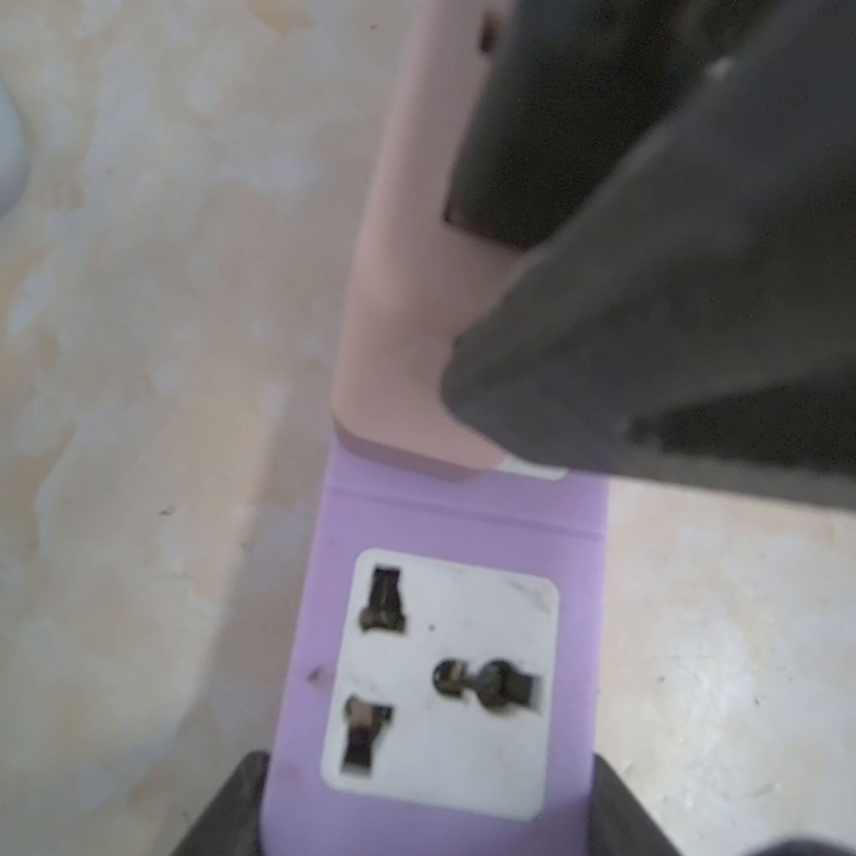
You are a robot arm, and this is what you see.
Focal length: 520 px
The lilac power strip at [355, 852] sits 2.7 centimetres from the gripper's fingertips.
